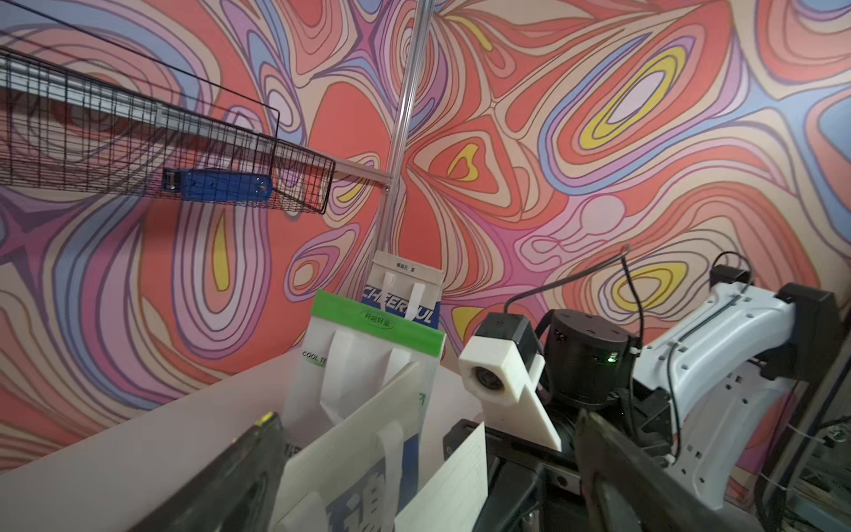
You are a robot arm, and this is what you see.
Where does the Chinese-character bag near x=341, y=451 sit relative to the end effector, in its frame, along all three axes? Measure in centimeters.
6.6 cm left / 13.6 cm down / 7.9 cm forward
